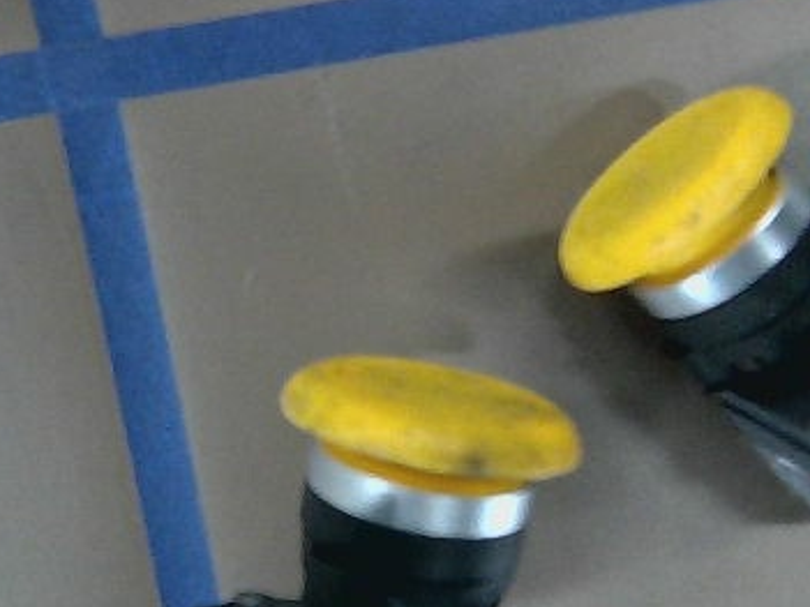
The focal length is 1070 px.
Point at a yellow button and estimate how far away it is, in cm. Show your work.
Pixel: (688, 188)
Edges: (588, 289), (780, 97)
Size in pixels = sqrt((780 - 588)^2 + (289 - 97)^2) = 272 px
Actual size ≈ 3.9 cm
Depth = focal length * actual size / size in pixels = 1070 * 3.9 / 272 = 15.3 cm
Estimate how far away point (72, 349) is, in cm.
18.0
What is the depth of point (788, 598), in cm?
19.5
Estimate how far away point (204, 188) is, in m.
0.18
